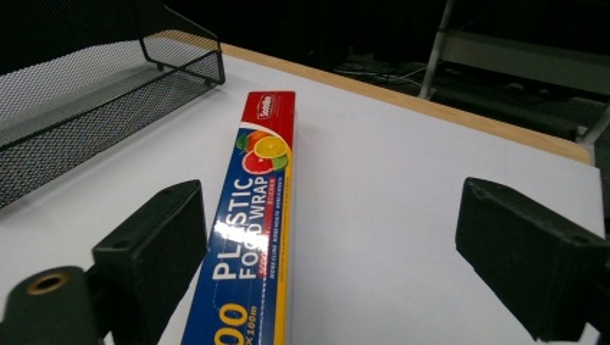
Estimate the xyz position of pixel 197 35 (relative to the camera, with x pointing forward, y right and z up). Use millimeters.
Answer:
(428, -147, 189)

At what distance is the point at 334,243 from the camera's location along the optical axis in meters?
0.268

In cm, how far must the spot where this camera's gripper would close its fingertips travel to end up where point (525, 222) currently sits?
5.9

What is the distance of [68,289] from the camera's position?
0.179ft

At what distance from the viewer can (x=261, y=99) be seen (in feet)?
1.107

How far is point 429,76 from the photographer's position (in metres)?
1.694

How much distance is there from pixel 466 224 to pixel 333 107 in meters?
0.358

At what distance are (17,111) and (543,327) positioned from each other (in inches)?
21.83

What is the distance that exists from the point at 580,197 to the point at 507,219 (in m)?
0.328

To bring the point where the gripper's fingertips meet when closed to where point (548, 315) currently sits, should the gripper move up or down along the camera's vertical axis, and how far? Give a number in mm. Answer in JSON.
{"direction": "down", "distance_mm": 24}

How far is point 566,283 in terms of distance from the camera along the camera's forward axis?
0.207ft

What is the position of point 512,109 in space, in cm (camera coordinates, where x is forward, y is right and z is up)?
(182.2, 122.3, 36.6)

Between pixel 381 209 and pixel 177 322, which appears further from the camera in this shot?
pixel 381 209

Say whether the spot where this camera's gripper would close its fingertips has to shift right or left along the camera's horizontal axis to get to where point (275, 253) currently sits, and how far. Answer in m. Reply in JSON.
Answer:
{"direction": "left", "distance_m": 0.026}

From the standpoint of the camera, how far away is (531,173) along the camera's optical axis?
13.36 inches

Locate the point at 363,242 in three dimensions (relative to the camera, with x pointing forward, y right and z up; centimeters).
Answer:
(26.9, 5.1, -6.0)

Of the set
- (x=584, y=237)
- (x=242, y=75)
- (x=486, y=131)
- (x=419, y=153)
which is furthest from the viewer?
(x=242, y=75)

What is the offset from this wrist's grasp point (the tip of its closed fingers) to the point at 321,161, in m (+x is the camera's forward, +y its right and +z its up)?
(0.234, 0.010, 0.018)

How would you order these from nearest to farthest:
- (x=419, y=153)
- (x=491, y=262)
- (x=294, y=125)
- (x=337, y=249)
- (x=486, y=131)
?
(x=491, y=262), (x=337, y=249), (x=294, y=125), (x=419, y=153), (x=486, y=131)

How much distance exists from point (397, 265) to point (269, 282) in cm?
12.3

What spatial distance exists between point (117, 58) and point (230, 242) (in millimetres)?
477

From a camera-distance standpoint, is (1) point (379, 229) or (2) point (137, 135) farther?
(2) point (137, 135)

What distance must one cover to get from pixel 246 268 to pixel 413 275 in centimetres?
13.9

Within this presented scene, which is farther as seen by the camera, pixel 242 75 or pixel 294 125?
pixel 242 75

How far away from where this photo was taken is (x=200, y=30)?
0.422 metres

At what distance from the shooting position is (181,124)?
0.392 m

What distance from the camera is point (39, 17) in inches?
16.79
